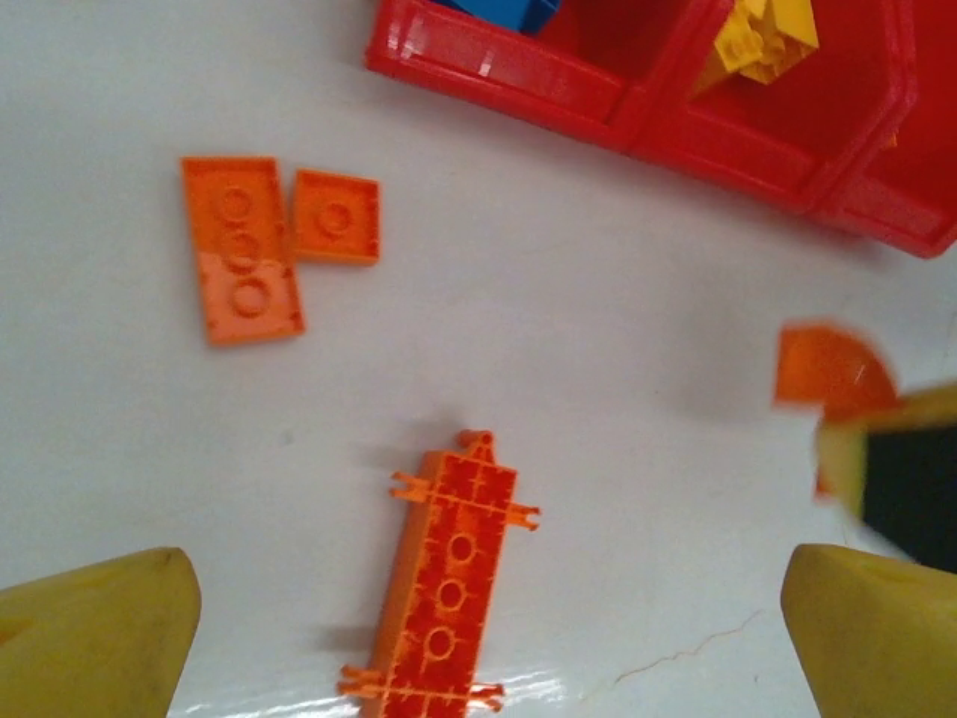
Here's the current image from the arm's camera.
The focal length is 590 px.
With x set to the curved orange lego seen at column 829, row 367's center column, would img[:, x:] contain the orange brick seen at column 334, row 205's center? No.
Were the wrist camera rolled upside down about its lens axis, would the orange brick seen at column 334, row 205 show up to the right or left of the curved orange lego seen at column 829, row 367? Right.
